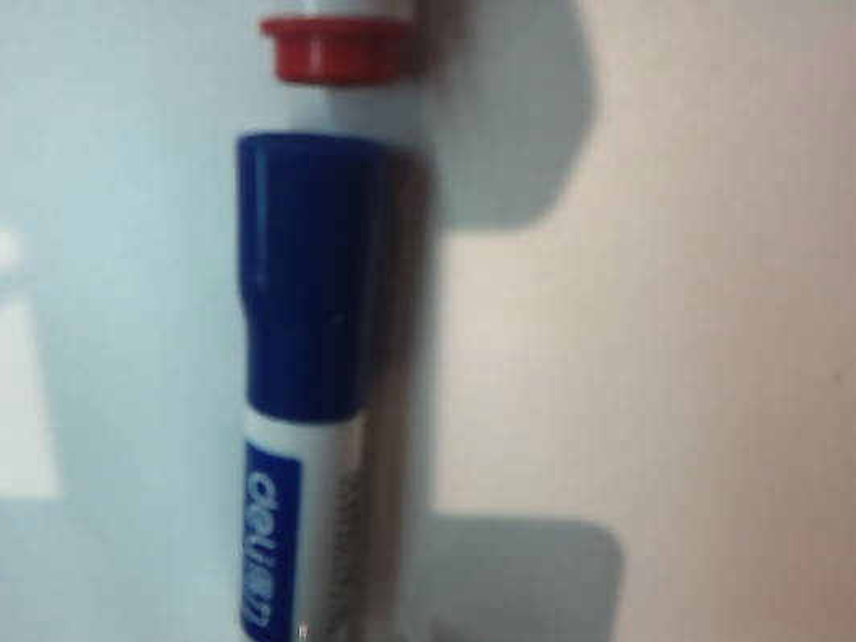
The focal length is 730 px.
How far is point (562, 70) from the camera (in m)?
0.081
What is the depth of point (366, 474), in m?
0.103
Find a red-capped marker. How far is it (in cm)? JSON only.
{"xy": [332, 41], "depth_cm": 7.0}
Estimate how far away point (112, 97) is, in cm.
8.7
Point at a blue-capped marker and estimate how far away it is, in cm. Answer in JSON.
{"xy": [309, 186], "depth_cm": 7.5}
